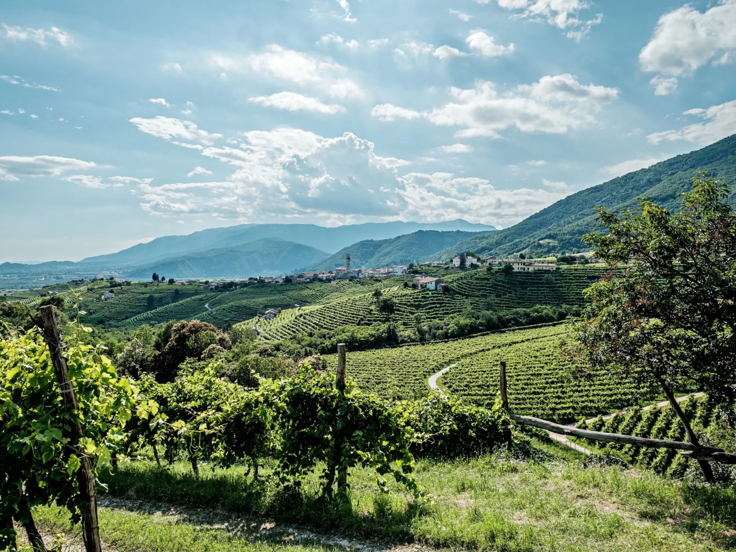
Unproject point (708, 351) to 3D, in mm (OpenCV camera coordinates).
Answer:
(6562, 1471, 7954)

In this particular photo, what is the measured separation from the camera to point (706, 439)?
10248 millimetres

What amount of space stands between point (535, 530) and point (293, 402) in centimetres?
431

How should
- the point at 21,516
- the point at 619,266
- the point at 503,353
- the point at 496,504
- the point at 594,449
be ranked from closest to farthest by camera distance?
the point at 21,516 → the point at 496,504 → the point at 619,266 → the point at 594,449 → the point at 503,353

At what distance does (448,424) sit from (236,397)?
5304 millimetres

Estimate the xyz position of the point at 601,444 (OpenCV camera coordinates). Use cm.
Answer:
(1270, 923, 2221)

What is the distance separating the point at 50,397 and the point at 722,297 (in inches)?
427

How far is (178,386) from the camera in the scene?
999 centimetres

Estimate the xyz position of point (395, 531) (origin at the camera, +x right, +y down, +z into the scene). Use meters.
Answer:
(0.38, 3.69, 5.70)

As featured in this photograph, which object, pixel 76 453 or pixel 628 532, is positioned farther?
pixel 628 532

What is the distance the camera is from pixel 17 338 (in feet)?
15.5

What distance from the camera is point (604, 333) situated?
32.2 feet

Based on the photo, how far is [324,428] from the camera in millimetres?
7022

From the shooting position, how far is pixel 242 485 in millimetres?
7517

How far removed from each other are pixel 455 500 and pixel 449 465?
2323mm

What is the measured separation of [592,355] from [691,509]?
468cm

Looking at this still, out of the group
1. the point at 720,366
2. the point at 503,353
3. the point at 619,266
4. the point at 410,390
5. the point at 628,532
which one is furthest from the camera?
the point at 503,353

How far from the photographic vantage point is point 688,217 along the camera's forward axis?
914cm

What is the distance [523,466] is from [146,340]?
2295 inches

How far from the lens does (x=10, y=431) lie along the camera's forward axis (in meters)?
4.09

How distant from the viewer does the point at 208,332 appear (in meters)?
44.2

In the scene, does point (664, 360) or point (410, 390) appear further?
point (410, 390)

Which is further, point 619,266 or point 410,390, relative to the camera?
point 410,390
